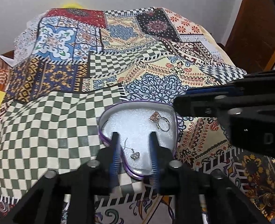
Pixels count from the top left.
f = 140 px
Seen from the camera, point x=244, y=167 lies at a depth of 5.5 in.
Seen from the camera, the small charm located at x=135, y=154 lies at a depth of 6.3 in.
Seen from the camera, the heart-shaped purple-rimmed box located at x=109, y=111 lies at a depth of 7.0 in.
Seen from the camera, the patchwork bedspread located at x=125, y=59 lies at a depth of 13.5 in.
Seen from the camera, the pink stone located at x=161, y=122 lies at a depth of 7.0 in.
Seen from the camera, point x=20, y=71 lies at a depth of 10.9 in.
